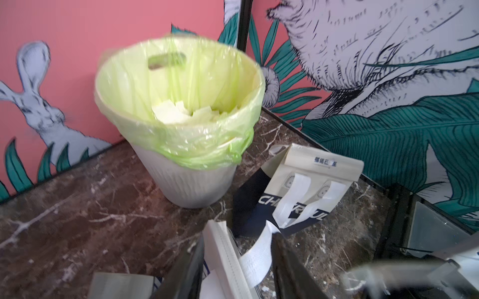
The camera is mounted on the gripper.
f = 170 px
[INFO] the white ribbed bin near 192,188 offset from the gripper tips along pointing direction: 0.20 m
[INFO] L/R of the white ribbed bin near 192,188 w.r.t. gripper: left
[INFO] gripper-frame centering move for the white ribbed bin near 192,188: left by 0.09 m, then down by 0.14 m
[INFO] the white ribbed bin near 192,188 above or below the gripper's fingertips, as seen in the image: above
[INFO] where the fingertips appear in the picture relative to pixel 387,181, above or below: below
